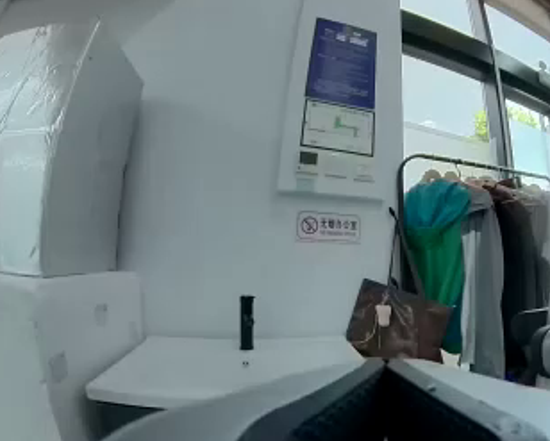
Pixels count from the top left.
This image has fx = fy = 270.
Depth of the spot at [200, 277] from the viewer, in mm? Roughly is fine.
984
What's the z-distance of the spot at [411, 324] from the camera, in mm? Roughly is fine.
791
For this image, is the camera closer to the spot at [500, 72] or not, when compared with the spot at [531, 257]? Yes or no?
No.
Please compare the spot at [238, 54] and the spot at [468, 129] and say which is nearer to the camera.
spot at [238, 54]
Estimate the real-world distance between the spot at [238, 54] and the spot at [200, 277]. Use mm. Roughly is fine.
896
Next, the distance between the spot at [531, 257] and the spot at [370, 124]. Use mm. Roughly is fine.
877
What's the camera depth reading for the spot at [370, 124], in mm? Roughly is fine.
1022
how far is it the spot at [468, 129] to the spot at [500, 72]
Use mm. Roughly is fine.
607
